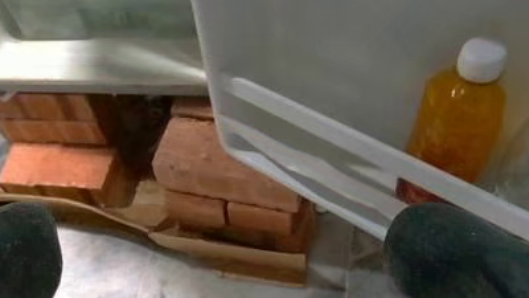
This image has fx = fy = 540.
<question>Tell me the distance between the camera and the orange bottle. A rough figure will do.</question>
<answer>Approx. 16 inches.</answer>
<question>Tell me the distance between the camera and the bricks. A rough figure will do.</question>
<answer>Approx. 29 inches.</answer>
<question>To grasp the orange bottle, what opening width is needed? A rough figure will do.</question>
<answer>Approx. 2 inches.</answer>
<question>Estimate the real-world distance between the bricks and the orange bottle. A rough figure will do.</question>
<answer>Approx. 14 inches.</answer>
